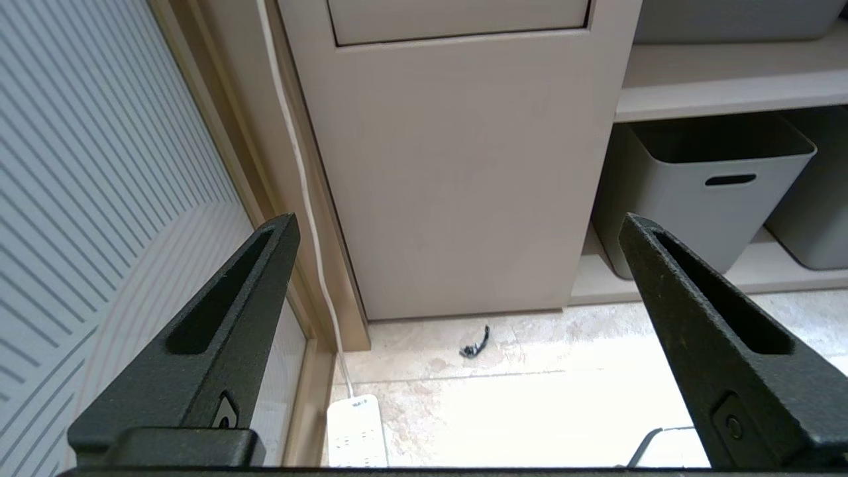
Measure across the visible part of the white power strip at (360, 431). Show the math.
Real size ≈ 8.6 cm
Endpoints: (327, 433), (382, 430)
Apparent size = √((382 − 327)² + (433 − 430)²) = 55 px
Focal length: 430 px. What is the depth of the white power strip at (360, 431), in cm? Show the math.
Depth = focal length × real size / apparent size = 430 × 8.6 / 55 = 67.2 cm
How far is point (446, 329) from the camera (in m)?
0.833
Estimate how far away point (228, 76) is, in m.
0.444
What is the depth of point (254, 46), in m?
0.430
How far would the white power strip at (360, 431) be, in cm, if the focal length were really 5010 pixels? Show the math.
Depth = focal length × real size / apparent size = 5010 × 8.6 / 55 = 783.4 cm
